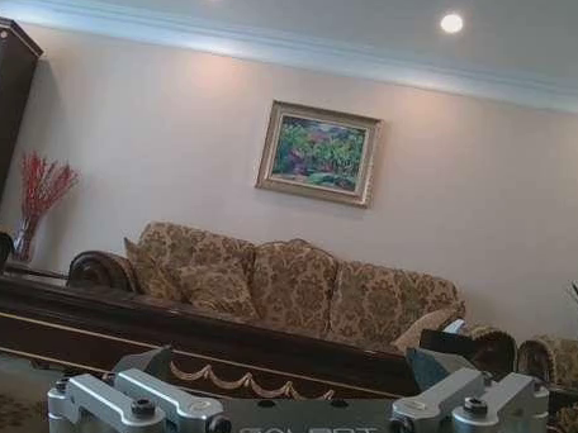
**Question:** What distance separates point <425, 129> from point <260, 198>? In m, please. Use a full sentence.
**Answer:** As the crow flies, point <425, 129> to point <260, 198> is 1.23 m.

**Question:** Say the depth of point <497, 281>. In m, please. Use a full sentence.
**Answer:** The z-distance from the camera to point <497, 281> is 3.28 m.

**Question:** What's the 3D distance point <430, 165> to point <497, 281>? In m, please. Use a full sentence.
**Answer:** Measured in 3D, the distance from point <430, 165> to point <497, 281> is 0.89 m.

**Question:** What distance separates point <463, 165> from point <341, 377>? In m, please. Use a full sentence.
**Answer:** The distance separating point <463, 165> and point <341, 377> is roughly 2.56 m.

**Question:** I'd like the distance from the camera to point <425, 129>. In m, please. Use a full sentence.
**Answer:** Seen from the camera, point <425, 129> lies at a depth of 3.49 m.

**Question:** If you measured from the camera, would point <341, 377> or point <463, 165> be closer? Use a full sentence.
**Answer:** Of point <341, 377> and point <463, 165>, the one in front from the camera's view is point <341, 377>.

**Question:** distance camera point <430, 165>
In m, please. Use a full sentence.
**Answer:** The estimated depth of point <430, 165> from the camera is 3.44 m.

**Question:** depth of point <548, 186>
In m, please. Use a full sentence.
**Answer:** Seen from the camera, point <548, 186> lies at a depth of 3.41 m.

